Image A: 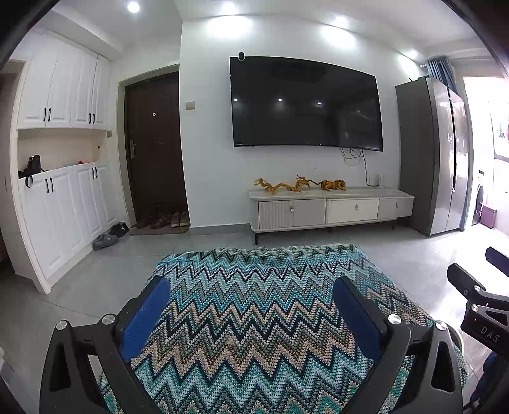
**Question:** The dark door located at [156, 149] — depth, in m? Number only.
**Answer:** 2.2

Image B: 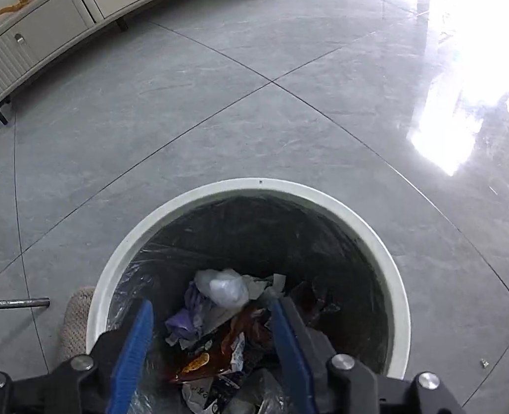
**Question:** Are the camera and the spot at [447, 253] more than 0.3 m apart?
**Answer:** Yes.

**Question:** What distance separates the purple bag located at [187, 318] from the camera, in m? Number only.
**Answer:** 0.3

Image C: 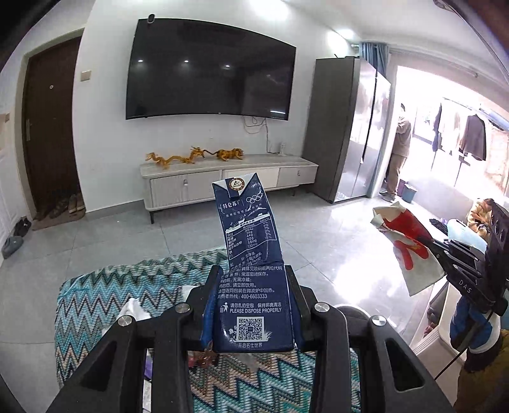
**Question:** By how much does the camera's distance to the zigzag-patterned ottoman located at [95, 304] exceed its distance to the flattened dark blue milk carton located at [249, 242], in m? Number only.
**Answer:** 0.2

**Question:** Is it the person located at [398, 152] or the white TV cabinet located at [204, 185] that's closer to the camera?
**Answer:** white TV cabinet

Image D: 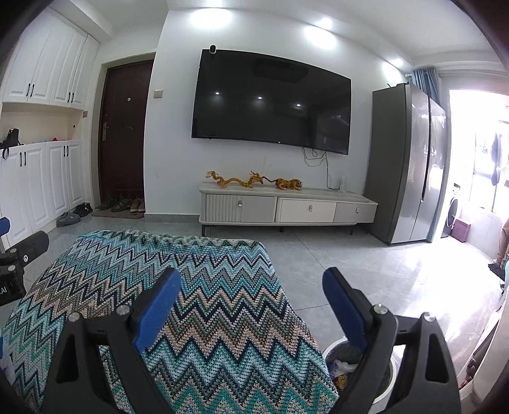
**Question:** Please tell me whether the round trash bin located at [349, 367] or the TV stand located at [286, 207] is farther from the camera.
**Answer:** TV stand

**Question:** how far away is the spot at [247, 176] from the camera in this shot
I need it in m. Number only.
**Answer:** 1.8

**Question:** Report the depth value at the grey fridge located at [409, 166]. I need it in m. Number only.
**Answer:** 1.4

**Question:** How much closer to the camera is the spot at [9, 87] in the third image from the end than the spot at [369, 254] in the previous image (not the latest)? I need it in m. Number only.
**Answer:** 0.4

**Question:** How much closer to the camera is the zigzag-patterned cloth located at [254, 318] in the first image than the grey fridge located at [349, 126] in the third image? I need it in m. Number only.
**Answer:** 1.3

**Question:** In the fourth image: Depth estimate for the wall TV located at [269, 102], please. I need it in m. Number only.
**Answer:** 1.5

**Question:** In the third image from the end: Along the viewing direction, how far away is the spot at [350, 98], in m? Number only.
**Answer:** 0.7

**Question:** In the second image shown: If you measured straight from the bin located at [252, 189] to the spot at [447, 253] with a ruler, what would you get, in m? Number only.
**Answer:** 0.4

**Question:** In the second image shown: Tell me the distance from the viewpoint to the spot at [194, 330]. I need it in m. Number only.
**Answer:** 0.3

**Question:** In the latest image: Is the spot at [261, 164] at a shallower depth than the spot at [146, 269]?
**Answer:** No.

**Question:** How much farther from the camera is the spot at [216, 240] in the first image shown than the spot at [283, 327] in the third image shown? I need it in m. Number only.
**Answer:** 1.7

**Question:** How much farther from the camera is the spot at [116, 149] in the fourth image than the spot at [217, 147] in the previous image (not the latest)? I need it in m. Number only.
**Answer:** 0.3

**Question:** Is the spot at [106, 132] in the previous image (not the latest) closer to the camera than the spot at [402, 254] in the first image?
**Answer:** Yes.

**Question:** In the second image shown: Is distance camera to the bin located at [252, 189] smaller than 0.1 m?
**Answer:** No.

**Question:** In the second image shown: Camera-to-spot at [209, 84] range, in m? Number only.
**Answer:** 0.8

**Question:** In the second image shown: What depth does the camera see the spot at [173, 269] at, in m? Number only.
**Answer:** 0.3

